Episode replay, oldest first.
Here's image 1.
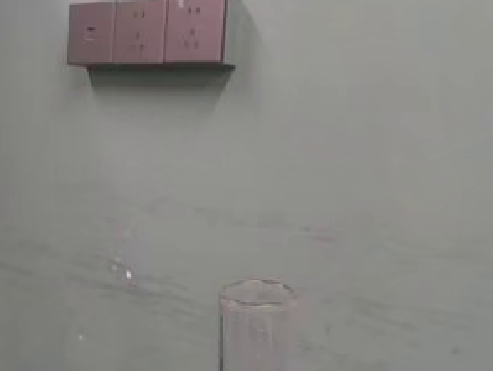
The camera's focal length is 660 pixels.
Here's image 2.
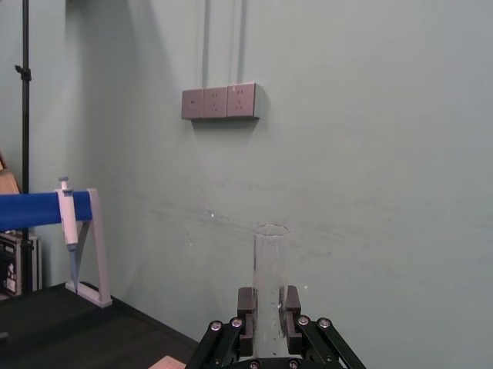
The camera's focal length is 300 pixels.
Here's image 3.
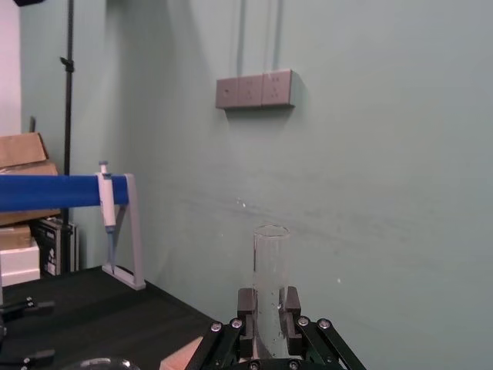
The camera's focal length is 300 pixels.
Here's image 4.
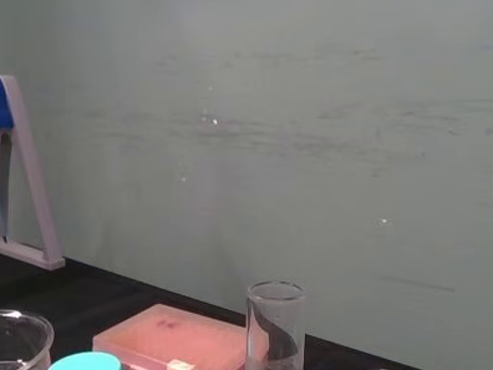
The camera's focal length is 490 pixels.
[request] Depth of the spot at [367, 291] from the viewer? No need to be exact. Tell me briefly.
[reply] It's about 77 centimeters away.
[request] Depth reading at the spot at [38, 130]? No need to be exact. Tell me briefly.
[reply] Its depth is about 123 centimeters.
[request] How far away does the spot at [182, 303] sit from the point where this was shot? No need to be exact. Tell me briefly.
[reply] 59 centimeters or so.
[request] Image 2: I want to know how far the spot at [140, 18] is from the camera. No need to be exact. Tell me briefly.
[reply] Depth: 107 centimeters.
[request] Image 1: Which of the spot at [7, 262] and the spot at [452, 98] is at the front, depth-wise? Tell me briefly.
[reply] It looks like the spot at [452, 98] is nearer.
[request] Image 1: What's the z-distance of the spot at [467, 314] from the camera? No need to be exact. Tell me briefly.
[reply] 70 centimeters or so.
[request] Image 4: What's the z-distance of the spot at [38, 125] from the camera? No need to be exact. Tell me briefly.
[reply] It's about 123 centimeters away.
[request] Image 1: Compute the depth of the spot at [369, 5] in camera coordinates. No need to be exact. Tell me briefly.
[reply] Looks like 75 centimeters.
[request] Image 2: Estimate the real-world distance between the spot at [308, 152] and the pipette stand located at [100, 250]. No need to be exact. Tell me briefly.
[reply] roughly 56 centimeters
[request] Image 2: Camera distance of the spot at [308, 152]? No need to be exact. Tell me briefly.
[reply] It's about 76 centimeters away.
